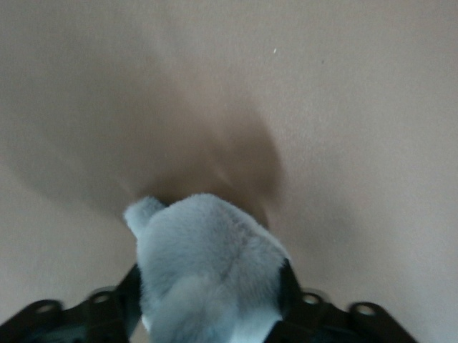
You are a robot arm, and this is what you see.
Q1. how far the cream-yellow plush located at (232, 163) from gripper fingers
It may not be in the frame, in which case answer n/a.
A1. n/a

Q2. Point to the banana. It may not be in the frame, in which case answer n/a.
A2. n/a

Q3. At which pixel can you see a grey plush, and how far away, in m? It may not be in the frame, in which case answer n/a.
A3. (207, 274), 0.121 m

